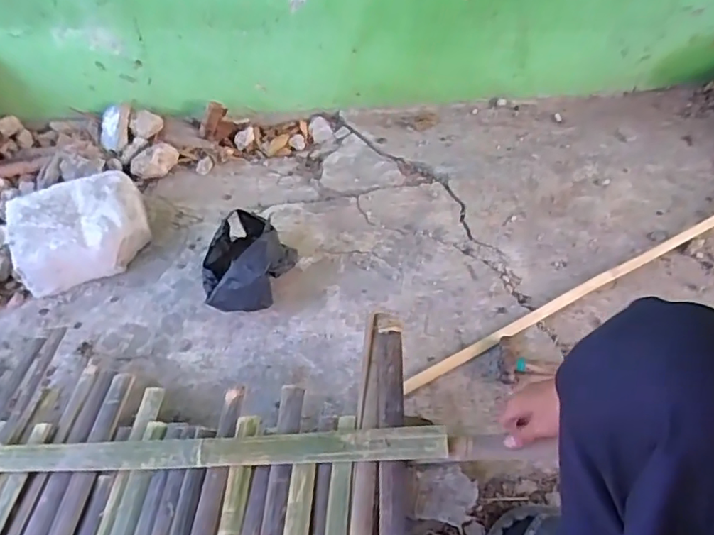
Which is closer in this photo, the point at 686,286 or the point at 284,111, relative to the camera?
the point at 686,286

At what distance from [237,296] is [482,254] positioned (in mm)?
460

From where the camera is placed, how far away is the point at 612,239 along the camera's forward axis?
1.055 m

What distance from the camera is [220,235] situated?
3.488ft

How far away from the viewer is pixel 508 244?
107.1cm

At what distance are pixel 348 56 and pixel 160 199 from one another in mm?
527

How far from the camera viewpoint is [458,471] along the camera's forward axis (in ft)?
2.387

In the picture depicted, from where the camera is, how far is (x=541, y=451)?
0.675 meters

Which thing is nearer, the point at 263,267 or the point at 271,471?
the point at 271,471

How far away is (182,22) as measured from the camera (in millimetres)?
1245

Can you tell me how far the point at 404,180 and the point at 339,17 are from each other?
0.375 meters

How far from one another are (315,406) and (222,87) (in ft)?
2.763

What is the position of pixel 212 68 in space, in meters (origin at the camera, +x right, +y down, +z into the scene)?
(-0.332, -0.458, 1.307)

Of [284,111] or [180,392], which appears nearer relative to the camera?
[180,392]

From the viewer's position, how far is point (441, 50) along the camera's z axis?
123.5cm

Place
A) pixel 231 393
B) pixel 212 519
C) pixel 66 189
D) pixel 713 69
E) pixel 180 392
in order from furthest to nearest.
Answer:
pixel 713 69, pixel 66 189, pixel 180 392, pixel 231 393, pixel 212 519

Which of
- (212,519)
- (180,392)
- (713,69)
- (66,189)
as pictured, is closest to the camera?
(212,519)

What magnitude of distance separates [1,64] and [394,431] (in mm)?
1255

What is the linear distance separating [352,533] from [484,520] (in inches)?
8.06

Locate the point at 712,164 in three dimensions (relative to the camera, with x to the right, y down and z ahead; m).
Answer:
(0.770, -0.222, 1.161)

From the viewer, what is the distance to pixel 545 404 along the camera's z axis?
24.74 inches

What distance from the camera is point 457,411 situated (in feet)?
2.758

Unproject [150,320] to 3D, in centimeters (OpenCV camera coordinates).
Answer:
(-37.2, 9.6, 103.3)
